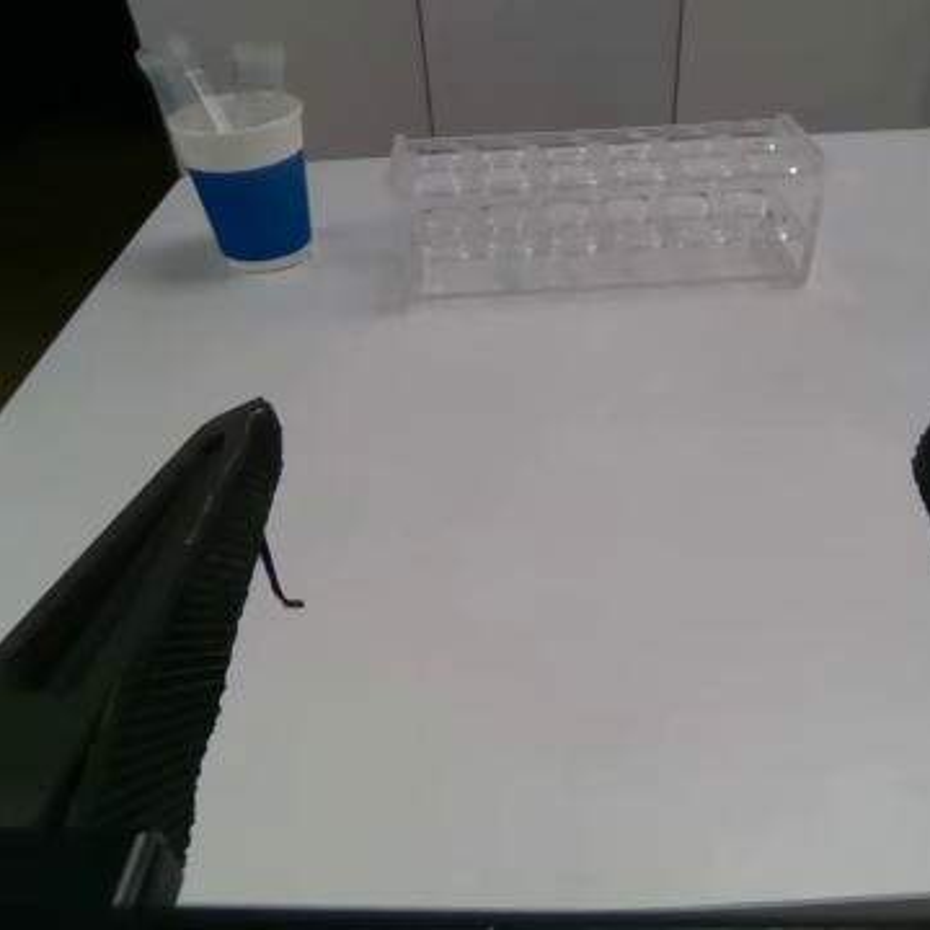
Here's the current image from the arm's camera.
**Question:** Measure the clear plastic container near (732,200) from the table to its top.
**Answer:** Its top is 6.4 cm up.

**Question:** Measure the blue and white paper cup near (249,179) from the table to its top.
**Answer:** I'd say 8.8 cm.

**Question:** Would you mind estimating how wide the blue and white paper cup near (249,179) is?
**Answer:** Best guess: 6.1 cm.

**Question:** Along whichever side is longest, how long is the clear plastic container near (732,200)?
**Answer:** Maybe 23.3 cm.

